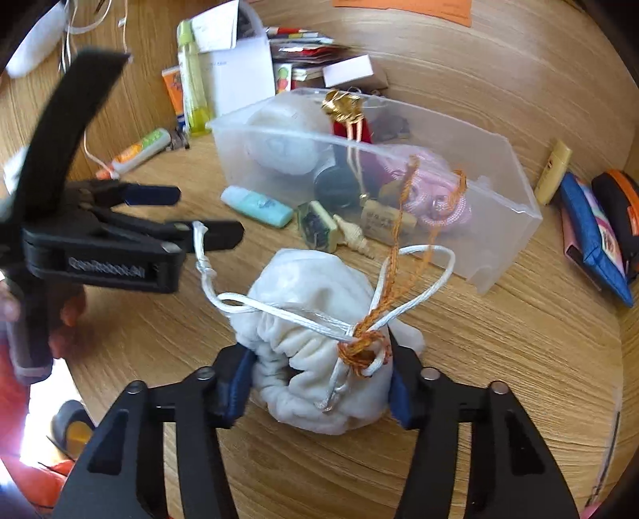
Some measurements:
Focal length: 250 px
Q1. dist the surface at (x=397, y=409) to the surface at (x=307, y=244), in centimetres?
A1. Roughly 13.1 cm

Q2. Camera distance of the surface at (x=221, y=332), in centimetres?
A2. Roughly 13.8 cm

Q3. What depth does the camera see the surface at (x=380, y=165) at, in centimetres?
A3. Roughly 13.3 cm

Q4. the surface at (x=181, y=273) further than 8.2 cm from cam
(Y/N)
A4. Y

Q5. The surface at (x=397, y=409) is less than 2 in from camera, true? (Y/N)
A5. N

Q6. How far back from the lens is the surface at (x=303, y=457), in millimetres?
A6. Roughly 94 mm

